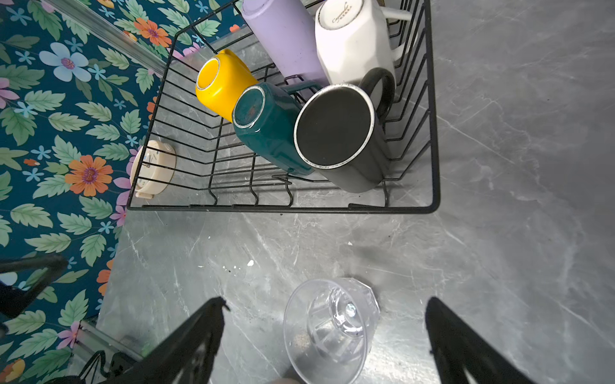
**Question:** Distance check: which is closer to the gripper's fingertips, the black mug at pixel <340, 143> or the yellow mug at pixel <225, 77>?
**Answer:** The black mug

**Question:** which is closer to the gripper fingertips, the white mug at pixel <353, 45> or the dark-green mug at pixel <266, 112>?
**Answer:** The dark-green mug

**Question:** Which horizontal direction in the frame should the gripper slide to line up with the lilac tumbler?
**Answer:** Left

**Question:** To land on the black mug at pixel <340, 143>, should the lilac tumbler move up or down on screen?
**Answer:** Down

